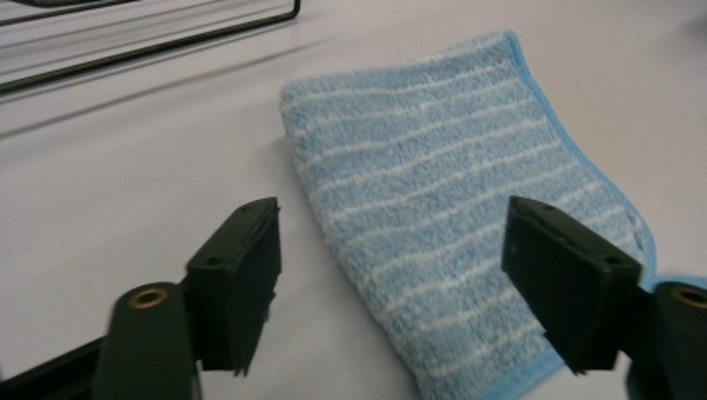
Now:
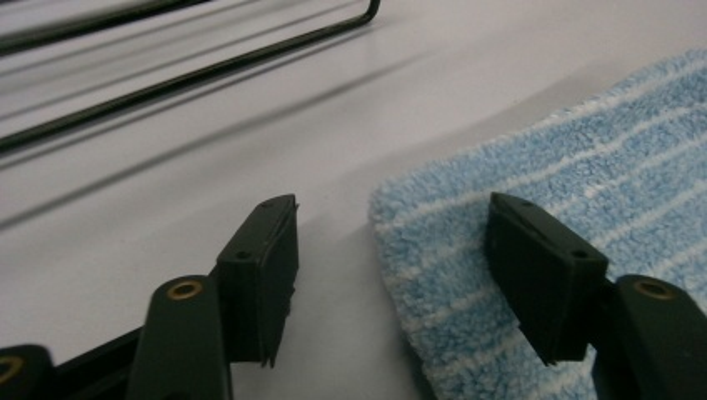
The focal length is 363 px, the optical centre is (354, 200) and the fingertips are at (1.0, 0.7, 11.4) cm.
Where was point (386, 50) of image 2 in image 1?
[305, 35]
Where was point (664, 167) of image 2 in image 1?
[472, 98]
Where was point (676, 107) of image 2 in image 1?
[484, 65]
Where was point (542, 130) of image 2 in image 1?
[394, 68]
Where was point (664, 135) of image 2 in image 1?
[476, 82]
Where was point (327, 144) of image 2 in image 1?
[259, 88]
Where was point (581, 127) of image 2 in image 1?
[420, 70]
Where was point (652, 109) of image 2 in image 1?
[469, 65]
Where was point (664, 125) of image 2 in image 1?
[477, 76]
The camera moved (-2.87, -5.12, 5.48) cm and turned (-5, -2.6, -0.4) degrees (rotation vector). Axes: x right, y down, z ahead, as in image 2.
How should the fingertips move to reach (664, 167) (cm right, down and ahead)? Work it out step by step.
In image 1: (472, 98)
Lens distortion: small
With the camera's turn undone = (472, 98) rotated by (5, 2.6, 0.4) degrees = (495, 62)
Parallax in x = 495 − 664 = -169 px
Pixels from centre = 495 − 354 = 141 px
Depth = (focal length × move right − pixels from centre × move ahead) / parallax = (363 × (-2.87) − 141 × 5.48) / (-169) = (-1041.81 − 772.68) / (-169) = -1814.49 / (-169) = 10.7 cm
Right of the camera ≈ 9.3 cm
Down from the camera ≈ -1.0 cm
Offset = (right, down, depth) − fingertips = (9.3, -1.0, 10.7) − (1.0, 0.7, 11.4) = (8.3, -1.7, -0.7) cm
Between the fingers? no
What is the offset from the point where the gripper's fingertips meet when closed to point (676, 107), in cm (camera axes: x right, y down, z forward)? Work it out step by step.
In image 1: (484, 65)
Lens distortion: small
With the camera's turn undone = (484, 65) rotated by (5, 2.6, 0.4) degrees = (509, 26)
Parallax in x = 509 − 676 = -167 px
Pixels from centre = 509 − 354 = 155 px
Depth = (focal length × move right − pixels from centre × move ahead) / parallax = (363 × (-2.87) − 155 × 5.48) / (-167) = (-1041.81 − 849.4) / (-167) = -1891.21 / (-167) = 11.3 cm
Right of the camera = (x − centre x) × depth / focal length = (676 − 354) × 11.3 / 363 = 10.0 cm
Down from the camera = (y − centre y) × depth / focal length = (107 − 200) × 11.3 / 363 = -2.9 cm
Offset = (right, down, depth) − fingertips = (10.0, -2.9, 11.3) − (1.0, 0.7, 11.4) = (9.0, -3.6, -0.1) cm
Between the fingers? no
